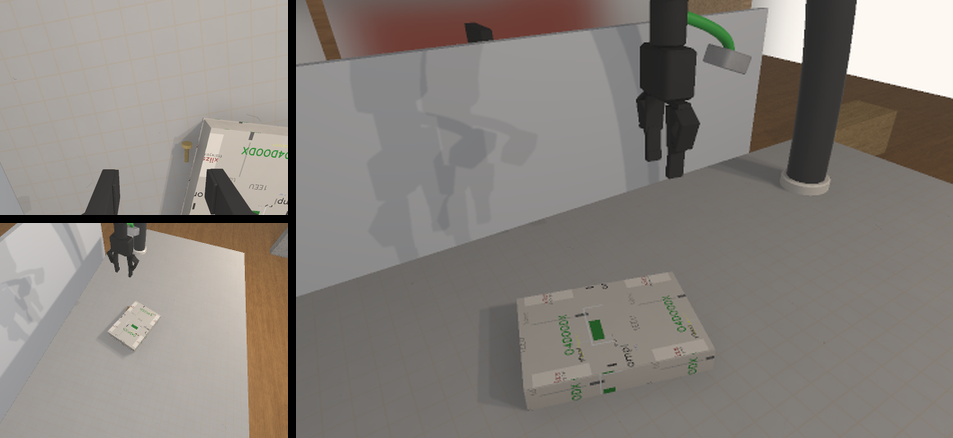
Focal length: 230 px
Looking at this photo, what's the depth of point 186,147 (metres)? Answer in a sentence.
=> The depth is 0.289m.
Estimate the real-world distance between the book seen at 243,163 and the bolt seen at 187,147. In metres, please. Tell me briefly.
=> Close to 0.071m.
what is distance of the bolt seen at 187,147 to the camera
In metres, please. Answer in a sentence.
=> Its depth is about 0.288m.
What's the distance from my viewpoint to point 164,59 (metres)? Tell me briefly.
=> About 0.265m from the camera.
What's the range from the camera to point 25,71 (metres)? Answer in a sentence.
=> Its depth is about 0.264m.
What distance is the book seen at 243,163 from the camera at (metres)? Tell me briefly.
=> About 0.278m from the camera.
Is point 165,81 less than 0.6m out from the lens? (yes/no)
=> yes
Please report the distance between the lens and point 80,139. In metres, please. Tell me briefly.
=> Maybe 0.295m.
